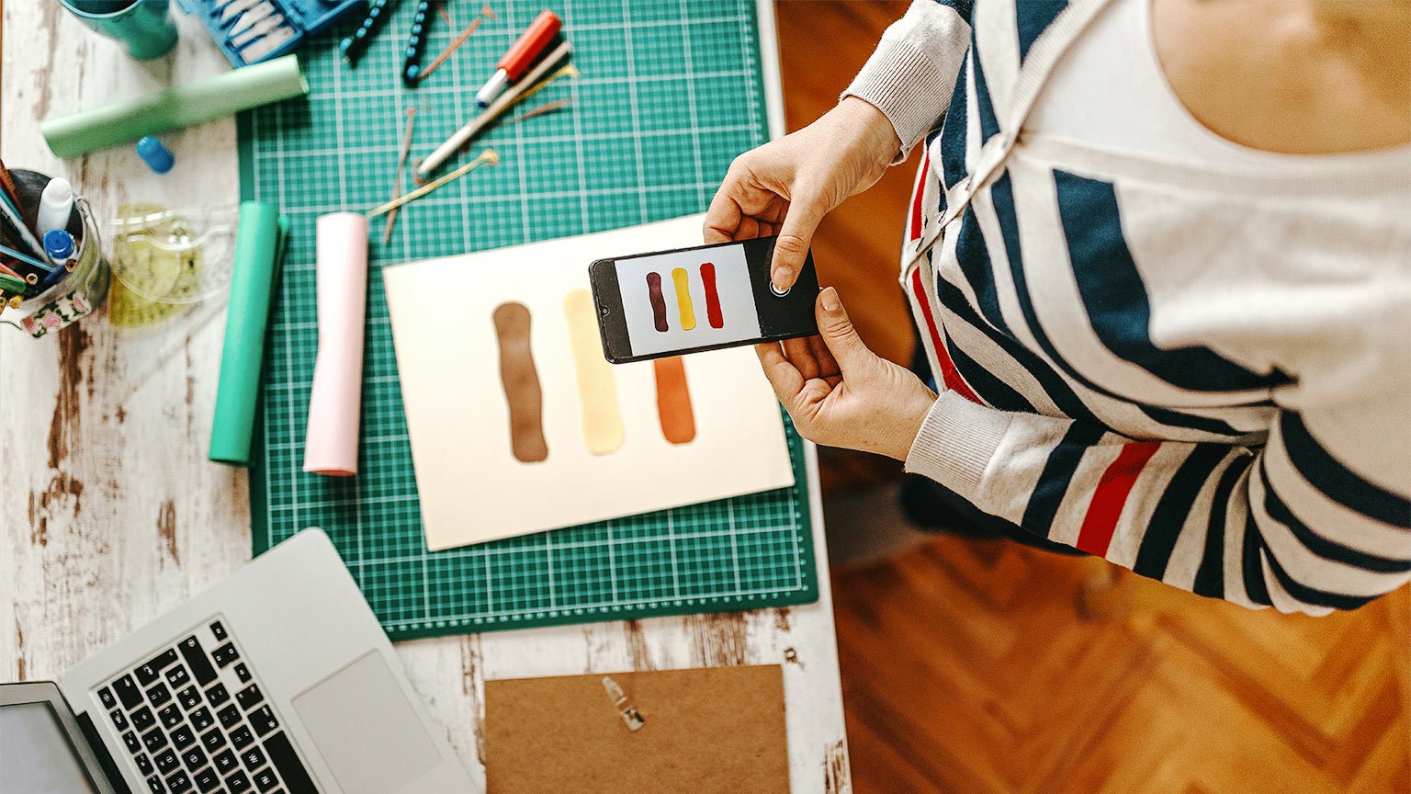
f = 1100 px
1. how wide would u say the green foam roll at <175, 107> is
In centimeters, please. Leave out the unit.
2.9
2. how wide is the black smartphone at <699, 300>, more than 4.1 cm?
Yes
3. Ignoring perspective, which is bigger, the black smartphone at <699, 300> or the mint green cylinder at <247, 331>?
mint green cylinder
